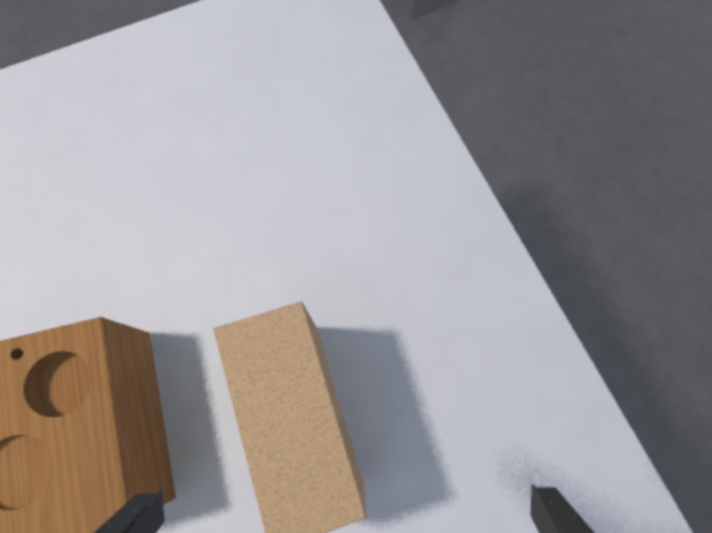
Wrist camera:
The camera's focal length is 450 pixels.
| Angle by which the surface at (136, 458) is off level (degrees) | 90 |
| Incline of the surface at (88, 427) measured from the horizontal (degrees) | 0 |
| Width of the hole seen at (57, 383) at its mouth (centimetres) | 4 |
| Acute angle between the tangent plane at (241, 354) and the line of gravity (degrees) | 90 |
